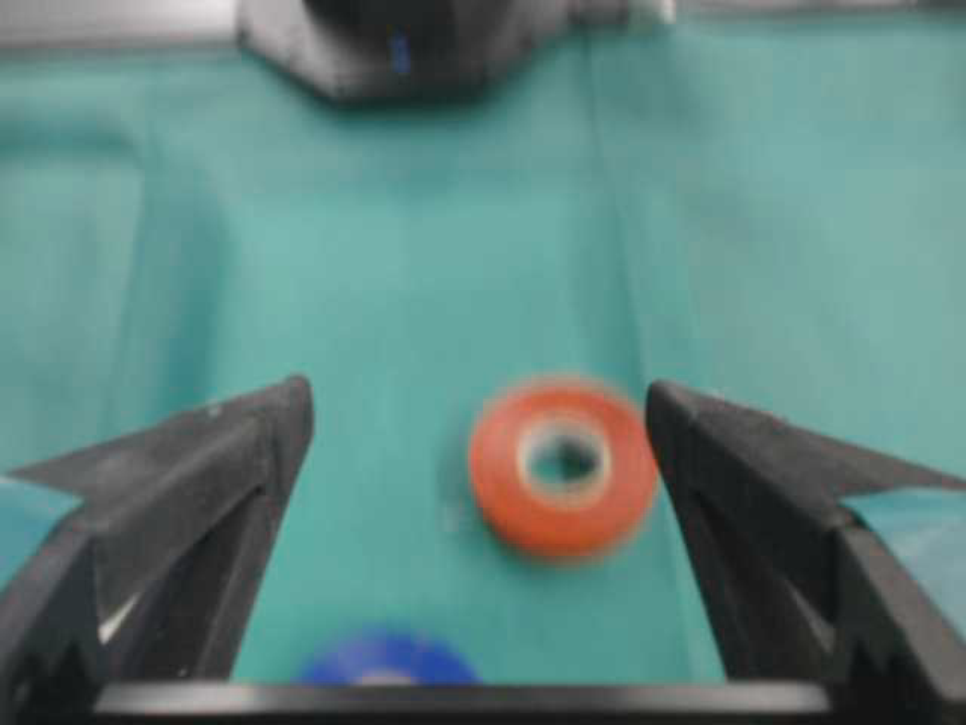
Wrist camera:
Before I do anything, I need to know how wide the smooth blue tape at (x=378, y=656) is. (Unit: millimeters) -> About 14 millimeters.
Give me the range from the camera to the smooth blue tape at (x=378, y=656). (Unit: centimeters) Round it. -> About 34 centimeters.
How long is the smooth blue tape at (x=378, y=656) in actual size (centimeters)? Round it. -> About 5 centimeters.
